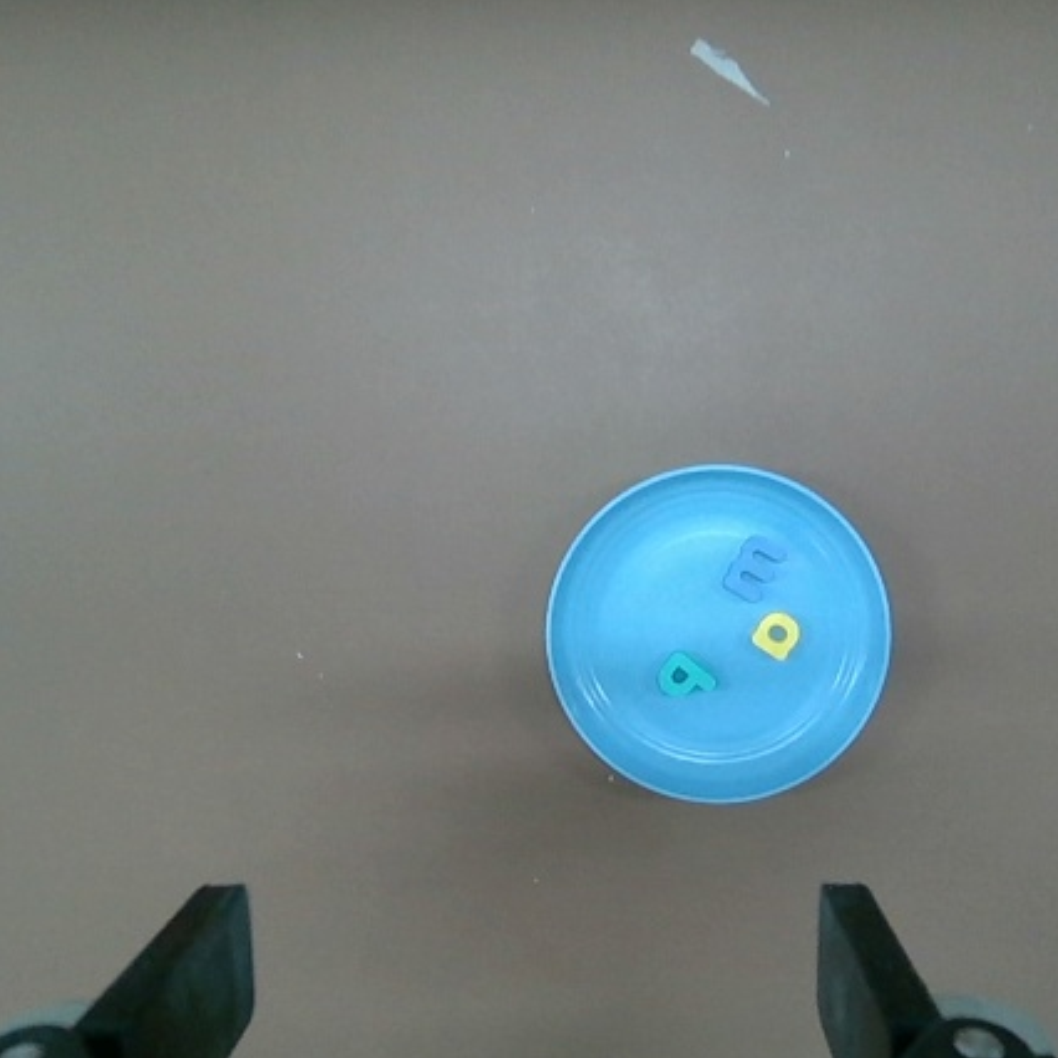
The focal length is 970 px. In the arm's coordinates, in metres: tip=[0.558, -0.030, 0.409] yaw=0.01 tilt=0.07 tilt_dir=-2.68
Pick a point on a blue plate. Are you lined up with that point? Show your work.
Blue plate: at (632, 594)
Going straight down, the gripper lands at: (627, 563)
Gap right in the picture ~ 0.002 m
Gap up in the picture ~ -0.019 m
Picture right, in the arm's axes = (cos(yaw), sin(yaw)) = (cos(0.01), sin(0.01)) = (1.000, 0.010)
Picture up, in the arm's axes = (-sin(yaw), cos(yaw)) = (-0.010, 1.000)
Move = gap right * picture right + gap up * picture up = 0.002 * (1.000, 0.010) + (-0.019) * (-0.010, 1.000) = (0.002, -0.019) m
Goal = tip + move = (0.558, -0.030) + (0.002, -0.019) = (0.560, -0.049) m
Distance to move = sqrt(0.002**2 + (-0.019)**2) = 0.019 m
Lined up (within 0.02 m)? 0.019 < 0.02, so yes
